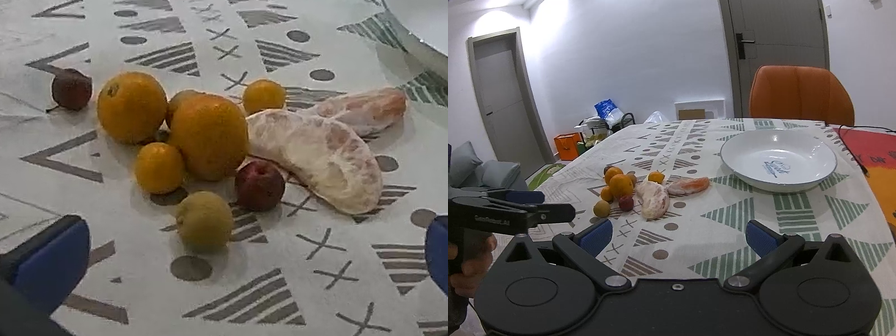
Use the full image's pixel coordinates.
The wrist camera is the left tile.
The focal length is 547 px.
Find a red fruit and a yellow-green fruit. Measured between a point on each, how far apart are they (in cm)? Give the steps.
Red fruit: at (260, 184), depth: about 25.7 cm
Yellow-green fruit: at (202, 220), depth: about 22.9 cm
Gap across the image: about 2.7 cm
Depth gap = 25.7 - 22.9 = 2.8 cm
Straight-line distance = sqrt(gap across the image^2 + depth gap^2) = sqrt(2.7^2 + 2.8^2) = 3.9 cm
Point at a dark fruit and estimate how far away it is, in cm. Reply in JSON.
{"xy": [70, 88], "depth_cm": 29.9}
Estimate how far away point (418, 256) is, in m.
0.25
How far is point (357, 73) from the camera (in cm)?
38.7
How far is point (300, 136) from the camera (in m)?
0.29
